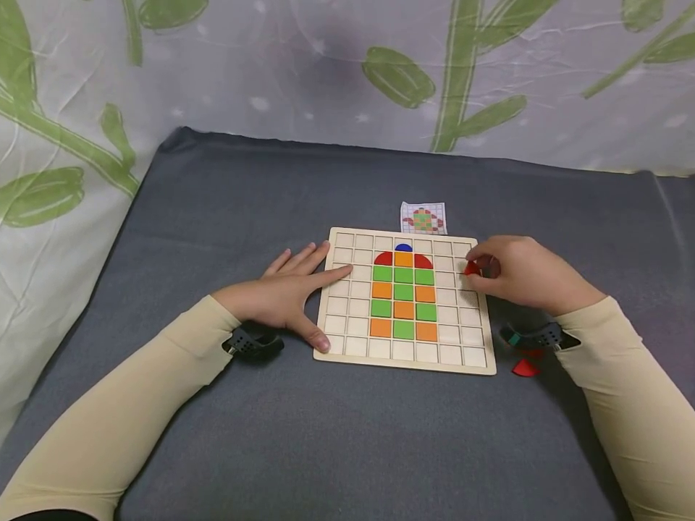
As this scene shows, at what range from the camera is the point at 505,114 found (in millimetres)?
541

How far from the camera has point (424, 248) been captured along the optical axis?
52.8 centimetres

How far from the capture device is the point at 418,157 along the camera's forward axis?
2.071 feet

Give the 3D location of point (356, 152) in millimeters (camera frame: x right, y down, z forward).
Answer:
(16, -216, 634)

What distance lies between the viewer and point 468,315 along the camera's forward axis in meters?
0.472

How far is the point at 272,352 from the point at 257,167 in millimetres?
363

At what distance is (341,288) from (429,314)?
0.403 feet

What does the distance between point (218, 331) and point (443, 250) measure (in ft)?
1.105

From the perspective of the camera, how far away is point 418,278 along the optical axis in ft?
1.632

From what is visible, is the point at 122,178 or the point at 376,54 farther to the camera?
the point at 122,178

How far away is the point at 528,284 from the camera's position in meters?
0.391

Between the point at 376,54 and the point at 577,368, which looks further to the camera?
the point at 376,54

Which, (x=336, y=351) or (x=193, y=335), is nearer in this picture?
(x=193, y=335)

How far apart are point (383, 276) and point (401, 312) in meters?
0.064

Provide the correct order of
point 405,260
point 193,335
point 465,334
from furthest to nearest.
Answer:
point 405,260 > point 465,334 > point 193,335

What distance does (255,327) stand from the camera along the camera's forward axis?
1.372 ft

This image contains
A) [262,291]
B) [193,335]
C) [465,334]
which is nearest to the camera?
[193,335]

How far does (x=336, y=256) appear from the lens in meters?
0.511

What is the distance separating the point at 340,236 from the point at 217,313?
0.232 m

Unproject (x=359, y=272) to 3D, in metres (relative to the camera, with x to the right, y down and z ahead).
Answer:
(0.016, 0.019, 0.498)

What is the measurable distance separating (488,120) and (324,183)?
278 millimetres

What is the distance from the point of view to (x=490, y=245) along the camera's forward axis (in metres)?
0.437

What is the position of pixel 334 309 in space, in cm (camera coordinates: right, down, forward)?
(-1.7, 7.2, 46.4)
